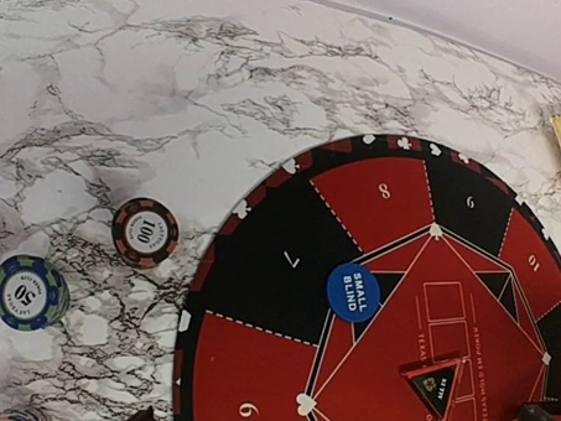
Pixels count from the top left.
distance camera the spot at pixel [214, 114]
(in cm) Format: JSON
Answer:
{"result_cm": 34.8}
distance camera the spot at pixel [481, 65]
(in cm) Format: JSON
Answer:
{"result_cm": 52.3}
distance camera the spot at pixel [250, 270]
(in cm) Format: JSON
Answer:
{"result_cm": 30.8}
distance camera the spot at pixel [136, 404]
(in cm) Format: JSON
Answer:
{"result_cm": 25.0}
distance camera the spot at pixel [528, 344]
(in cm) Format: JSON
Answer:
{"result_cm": 37.4}
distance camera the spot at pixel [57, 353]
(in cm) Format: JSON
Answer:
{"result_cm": 24.4}
